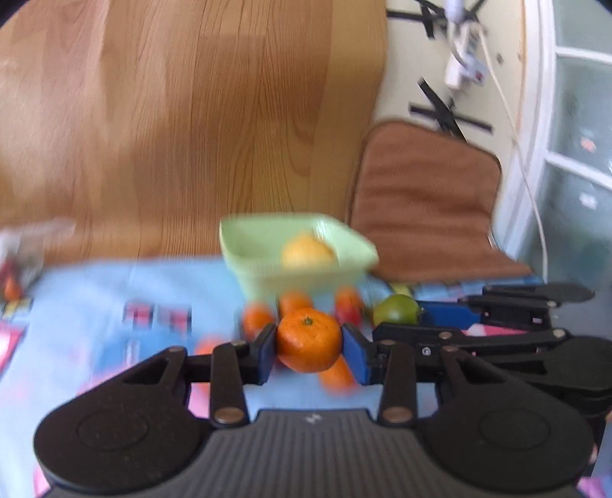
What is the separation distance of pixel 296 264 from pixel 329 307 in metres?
0.066

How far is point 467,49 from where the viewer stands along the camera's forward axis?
0.330 meters

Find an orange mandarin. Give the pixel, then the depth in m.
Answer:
(306, 335), 0.133 m

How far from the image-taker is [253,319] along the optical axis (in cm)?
24.6

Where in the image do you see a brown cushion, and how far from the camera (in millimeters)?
(425, 199), 479 millimeters

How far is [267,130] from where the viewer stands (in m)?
0.363

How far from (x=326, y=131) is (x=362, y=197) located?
124 millimetres

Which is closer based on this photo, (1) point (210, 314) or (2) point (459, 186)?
(1) point (210, 314)

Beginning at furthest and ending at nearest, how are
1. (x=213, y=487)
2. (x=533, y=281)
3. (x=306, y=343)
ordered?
(x=533, y=281) > (x=306, y=343) > (x=213, y=487)

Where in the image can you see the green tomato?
(396, 310)

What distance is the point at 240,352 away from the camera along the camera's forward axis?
0.341ft

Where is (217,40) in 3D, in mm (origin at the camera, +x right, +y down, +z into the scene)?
(-124, -287, 270)

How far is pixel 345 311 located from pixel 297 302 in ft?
0.152

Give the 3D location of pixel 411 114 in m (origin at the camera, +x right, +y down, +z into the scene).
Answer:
(0.167, -0.252, 0.417)

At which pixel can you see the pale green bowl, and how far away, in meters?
[264,268], 0.263 meters

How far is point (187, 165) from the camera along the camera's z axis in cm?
35.7

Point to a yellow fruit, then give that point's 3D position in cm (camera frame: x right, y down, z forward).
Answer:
(308,253), at (-0.5, -1.0, 30.1)

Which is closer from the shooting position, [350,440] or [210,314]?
[350,440]

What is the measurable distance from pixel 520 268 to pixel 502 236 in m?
0.193

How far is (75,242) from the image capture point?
325mm

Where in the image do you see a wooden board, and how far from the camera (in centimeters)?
[191, 115], 31.7 centimeters

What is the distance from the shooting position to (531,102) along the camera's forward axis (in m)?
0.431

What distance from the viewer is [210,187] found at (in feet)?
1.272
